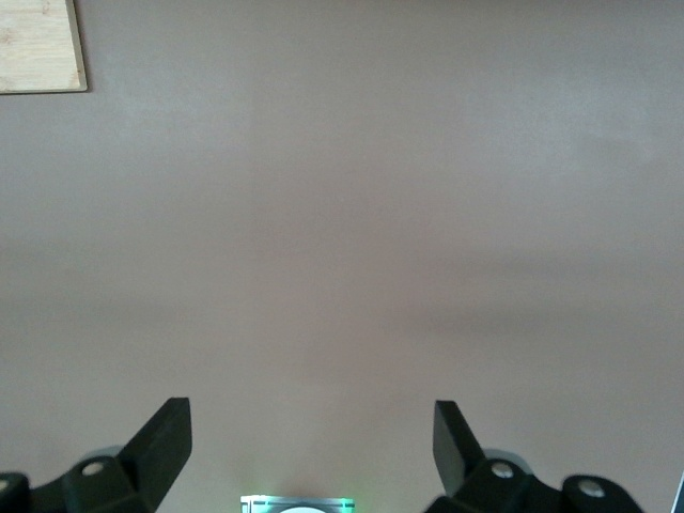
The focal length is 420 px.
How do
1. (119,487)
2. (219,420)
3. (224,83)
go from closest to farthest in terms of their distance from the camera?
1. (119,487)
2. (224,83)
3. (219,420)

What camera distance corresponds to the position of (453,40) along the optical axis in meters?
0.538

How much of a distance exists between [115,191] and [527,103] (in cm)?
58.4

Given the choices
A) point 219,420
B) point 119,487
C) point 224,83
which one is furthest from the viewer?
point 219,420

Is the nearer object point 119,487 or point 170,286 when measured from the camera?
point 119,487

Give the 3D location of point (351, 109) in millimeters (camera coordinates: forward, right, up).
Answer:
(558, 9, 201)

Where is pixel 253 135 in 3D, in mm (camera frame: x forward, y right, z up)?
(565, -124, 168)

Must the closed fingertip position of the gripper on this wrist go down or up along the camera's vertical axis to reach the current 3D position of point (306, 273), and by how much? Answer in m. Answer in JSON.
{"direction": "up", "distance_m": 0.038}

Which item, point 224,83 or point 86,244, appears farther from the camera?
point 86,244

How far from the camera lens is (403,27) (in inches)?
21.03

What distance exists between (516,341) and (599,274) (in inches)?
6.17

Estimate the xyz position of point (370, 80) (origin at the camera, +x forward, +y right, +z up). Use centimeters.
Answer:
(54.9, 3.4, 23.7)

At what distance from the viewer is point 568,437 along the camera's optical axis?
0.679 metres

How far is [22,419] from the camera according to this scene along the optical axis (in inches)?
26.14

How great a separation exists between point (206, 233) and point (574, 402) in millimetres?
634

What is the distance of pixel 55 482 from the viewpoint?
10.9 cm

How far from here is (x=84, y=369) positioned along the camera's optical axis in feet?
2.114

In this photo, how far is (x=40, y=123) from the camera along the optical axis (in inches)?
21.98

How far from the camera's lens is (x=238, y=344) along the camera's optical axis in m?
0.637

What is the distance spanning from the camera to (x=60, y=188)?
57.9 centimetres

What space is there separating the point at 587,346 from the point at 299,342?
1.469 feet

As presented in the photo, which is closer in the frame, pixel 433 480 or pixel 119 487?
pixel 119 487

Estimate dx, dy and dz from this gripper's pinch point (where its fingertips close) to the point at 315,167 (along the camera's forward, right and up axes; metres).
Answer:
(0.411, -0.029, 0.186)

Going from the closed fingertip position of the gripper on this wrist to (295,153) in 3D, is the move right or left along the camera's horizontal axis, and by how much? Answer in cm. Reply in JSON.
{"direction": "left", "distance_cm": 5.7}

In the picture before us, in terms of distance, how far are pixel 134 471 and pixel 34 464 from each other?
0.786 metres

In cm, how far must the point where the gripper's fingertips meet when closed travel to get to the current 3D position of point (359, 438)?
56.7

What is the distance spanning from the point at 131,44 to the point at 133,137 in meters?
0.118
